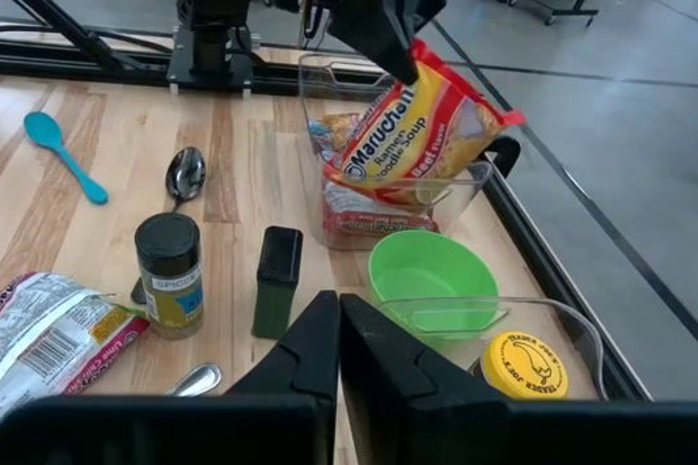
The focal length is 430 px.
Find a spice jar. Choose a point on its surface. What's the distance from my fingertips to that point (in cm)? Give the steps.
Where the fingertips would meet: at (342, 311), depth ≈ 10.9 cm
Spice jar: at (166, 237), depth ≈ 29.1 cm
Ahead = object depth − fingertip depth = 29.1 − 10.9 = 18.2 cm
Right of the fingertips ≈ -10.2 cm
Down from the fingertips ≈ -1.9 cm
Distance = √(ahead² + right² + down²) = √(18.2² + (-10.2)² + (-1.9)²) = 20.9 cm
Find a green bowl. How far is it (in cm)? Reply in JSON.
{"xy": [423, 266], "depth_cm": 43.8}
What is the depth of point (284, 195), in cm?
50.5
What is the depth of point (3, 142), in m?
0.50
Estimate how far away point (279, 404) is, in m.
0.04
